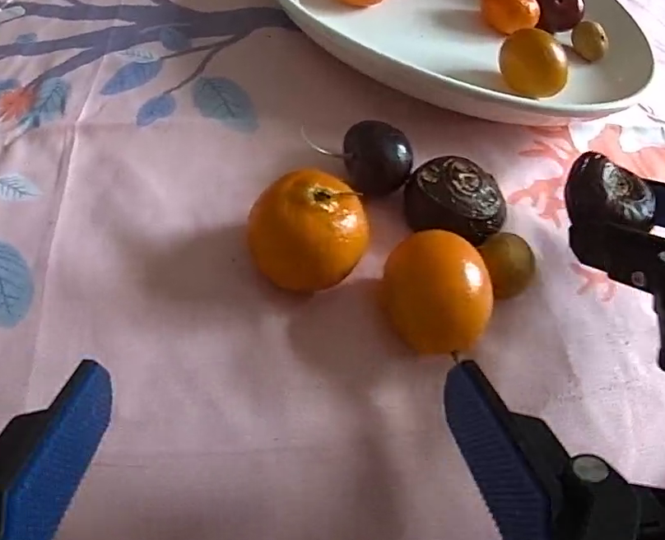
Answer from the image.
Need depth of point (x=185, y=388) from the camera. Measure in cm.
approx. 15.2 cm
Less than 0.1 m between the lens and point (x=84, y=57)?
no
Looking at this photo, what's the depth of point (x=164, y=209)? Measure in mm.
approx. 186 mm
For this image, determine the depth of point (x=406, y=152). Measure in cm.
approx. 19.2 cm
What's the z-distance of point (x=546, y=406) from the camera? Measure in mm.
approx. 163 mm
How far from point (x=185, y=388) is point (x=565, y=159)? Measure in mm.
approx. 204 mm
